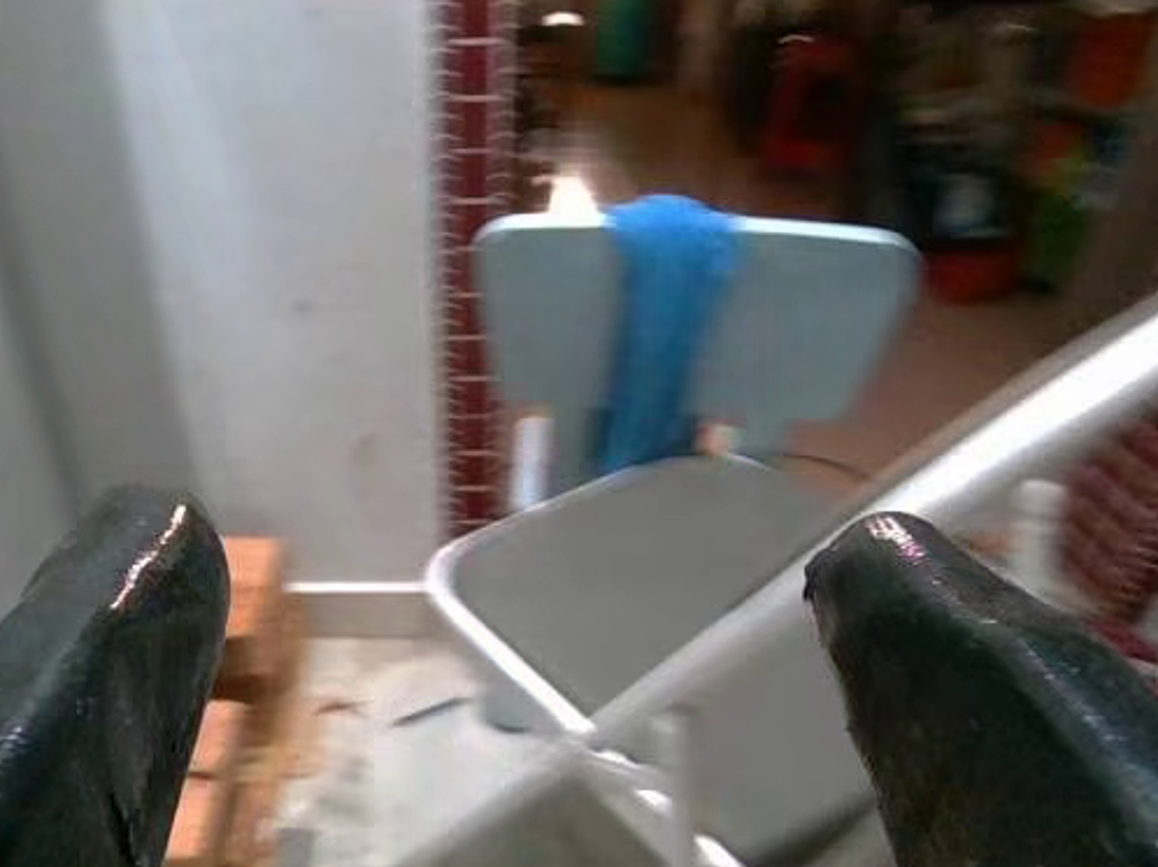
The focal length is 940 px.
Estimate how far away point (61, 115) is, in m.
0.909
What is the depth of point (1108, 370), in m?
0.327
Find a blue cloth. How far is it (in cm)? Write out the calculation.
Position in the image: (677, 245)
Endpoints: (663, 457), (676, 197)
Span in the image = √((676 - 663)² + (457 - 197)²) = 260 px
Real span ≈ 23.7 cm
Distance from the camera = focal length × real span / span in the image = 940 × 23.7 / 260 = 85.7 cm
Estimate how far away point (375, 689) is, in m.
1.226
